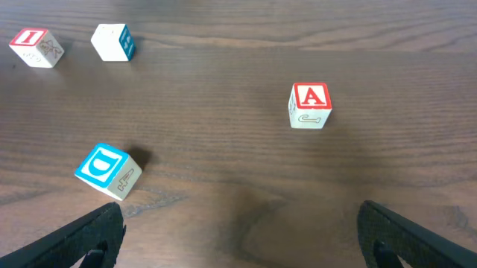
**If crop_x is updated from the cube seen at (310, 100)'s center x to the block seen at (109, 171)'s center x, does the crop move toward the right or left?**
left

**If the photo were rotated 90 degrees clockwise, which would be further left: the block seen at (109, 171) or the cube seen at (310, 100)?**
the block

**Seen from the camera, to align the gripper with the cube seen at (310, 100), should I move the gripper left or right?**
right

